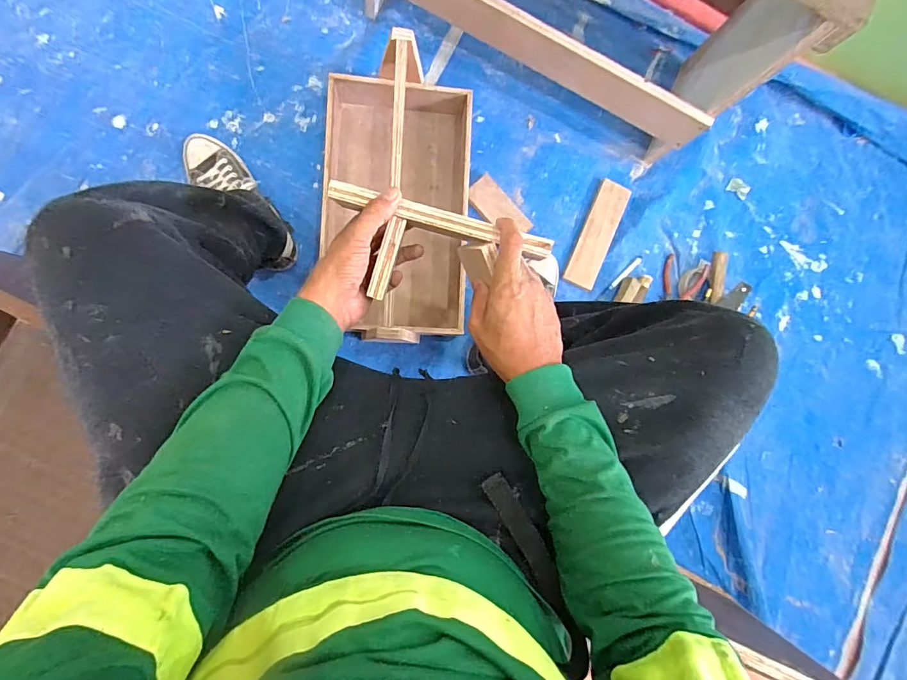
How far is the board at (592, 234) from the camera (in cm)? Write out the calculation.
Endpoints: (618, 183), (576, 286)
Real size ≈ 23.5 cm
Size in pixels = √((618 − 576)² + (286 − 183)²) = 111 px
Focal length ≈ 440 px
Distance from the camera = focal length × real size / size in pixels = 440 × 23.5 / 111 = 93.2 cm
